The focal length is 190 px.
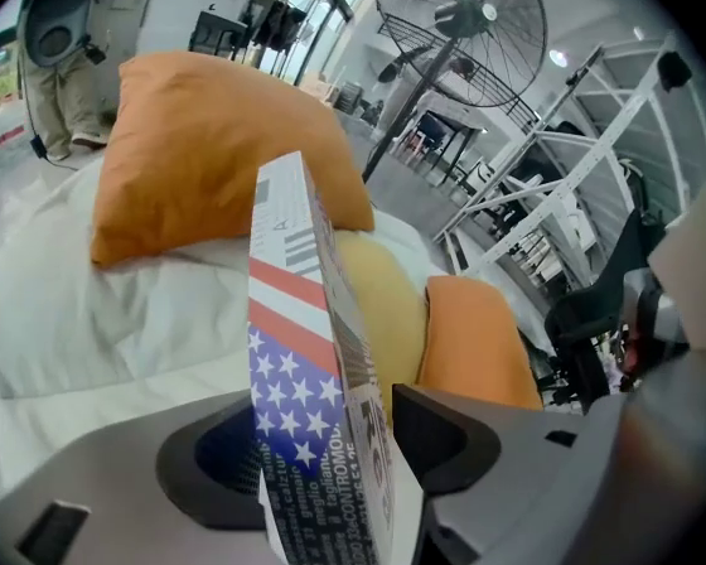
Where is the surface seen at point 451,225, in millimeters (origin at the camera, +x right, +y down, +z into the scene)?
(699, -407, 1257)

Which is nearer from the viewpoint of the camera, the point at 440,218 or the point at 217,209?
the point at 217,209

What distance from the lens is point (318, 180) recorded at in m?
0.307

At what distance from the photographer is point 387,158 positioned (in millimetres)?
1155

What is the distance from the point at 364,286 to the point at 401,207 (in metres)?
1.215

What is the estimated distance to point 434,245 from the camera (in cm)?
131.6

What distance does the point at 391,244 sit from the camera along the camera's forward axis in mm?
502

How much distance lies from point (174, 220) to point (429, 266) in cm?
54.3

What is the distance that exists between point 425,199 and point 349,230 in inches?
41.78

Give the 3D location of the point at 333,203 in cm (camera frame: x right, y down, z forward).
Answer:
(-3.7, -15.5, 35.8)

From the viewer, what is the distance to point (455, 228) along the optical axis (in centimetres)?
125.9

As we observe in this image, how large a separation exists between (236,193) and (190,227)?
71 millimetres

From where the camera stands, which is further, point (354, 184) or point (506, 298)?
point (506, 298)

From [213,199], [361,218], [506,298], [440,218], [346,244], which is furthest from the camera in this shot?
[440,218]

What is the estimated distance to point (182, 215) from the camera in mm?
165

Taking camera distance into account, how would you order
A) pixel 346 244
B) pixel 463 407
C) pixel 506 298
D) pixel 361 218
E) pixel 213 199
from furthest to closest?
pixel 506 298 > pixel 361 218 > pixel 346 244 > pixel 213 199 > pixel 463 407

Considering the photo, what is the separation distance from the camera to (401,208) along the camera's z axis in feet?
4.366

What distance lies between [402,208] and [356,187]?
3.407 feet

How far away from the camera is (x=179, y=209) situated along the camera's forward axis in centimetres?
15.9

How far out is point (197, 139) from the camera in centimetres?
14.1

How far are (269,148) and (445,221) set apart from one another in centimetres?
135.3

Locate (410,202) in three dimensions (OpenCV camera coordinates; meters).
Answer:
(0.412, -0.571, 1.294)

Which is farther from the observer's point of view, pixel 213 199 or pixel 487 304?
pixel 487 304
